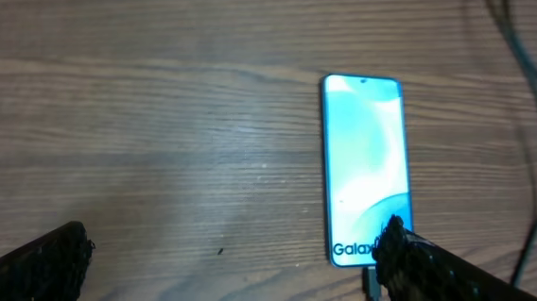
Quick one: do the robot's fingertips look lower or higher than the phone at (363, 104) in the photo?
lower
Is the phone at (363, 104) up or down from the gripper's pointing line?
down
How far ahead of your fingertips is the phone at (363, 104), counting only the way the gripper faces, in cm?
17.6
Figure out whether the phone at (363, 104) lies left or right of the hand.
right
